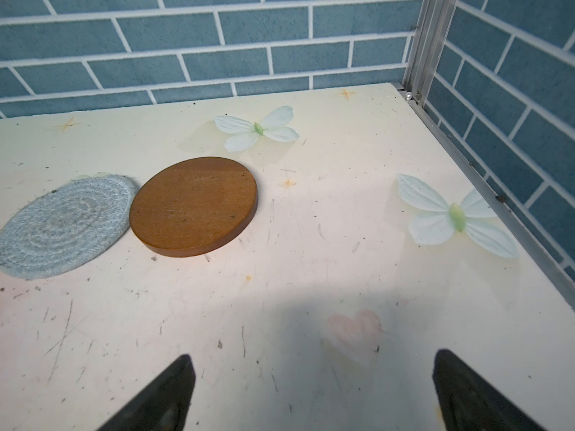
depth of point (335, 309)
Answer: 0.167 m.
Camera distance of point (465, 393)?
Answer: 0.067 m.
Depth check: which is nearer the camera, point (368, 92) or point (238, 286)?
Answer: Point (238, 286).
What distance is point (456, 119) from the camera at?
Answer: 0.344 m.
